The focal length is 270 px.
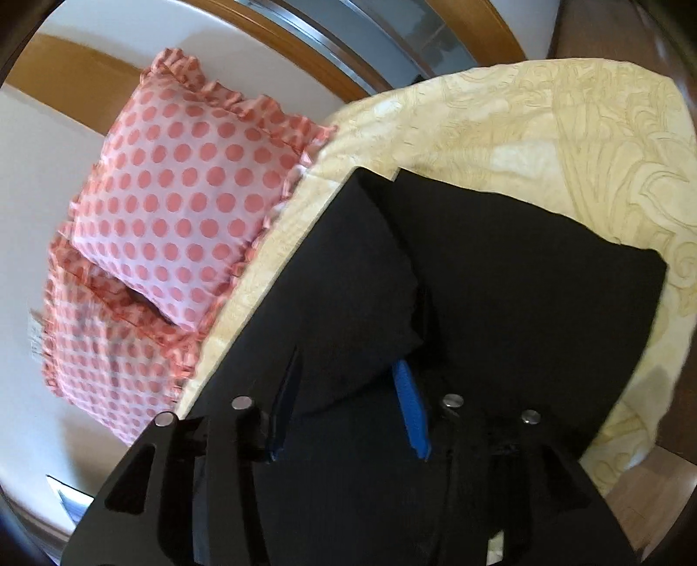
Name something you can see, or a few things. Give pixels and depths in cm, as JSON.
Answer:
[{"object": "pillows", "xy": [174, 196], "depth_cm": 32.2}]

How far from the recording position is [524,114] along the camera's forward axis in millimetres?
119

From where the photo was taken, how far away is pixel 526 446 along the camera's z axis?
0.050 m

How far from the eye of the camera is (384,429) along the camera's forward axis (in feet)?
0.370

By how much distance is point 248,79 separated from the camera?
16.70 inches

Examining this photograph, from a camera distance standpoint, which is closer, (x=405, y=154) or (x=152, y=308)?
(x=405, y=154)

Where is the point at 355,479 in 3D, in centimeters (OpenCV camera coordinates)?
(0.4, 9.8, 10.8)

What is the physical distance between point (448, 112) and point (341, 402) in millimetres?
227

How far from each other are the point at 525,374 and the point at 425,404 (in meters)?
0.043

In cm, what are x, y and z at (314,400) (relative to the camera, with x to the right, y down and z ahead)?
(-1.9, 6.9, 14.6)

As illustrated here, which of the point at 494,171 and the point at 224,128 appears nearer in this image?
the point at 494,171

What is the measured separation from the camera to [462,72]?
0.180 meters

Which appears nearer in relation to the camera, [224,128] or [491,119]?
[491,119]

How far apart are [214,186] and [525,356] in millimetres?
396

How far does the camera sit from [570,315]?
7.3 centimetres

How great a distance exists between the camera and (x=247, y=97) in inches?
17.31

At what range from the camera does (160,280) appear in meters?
0.363

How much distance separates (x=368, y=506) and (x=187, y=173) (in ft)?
1.395
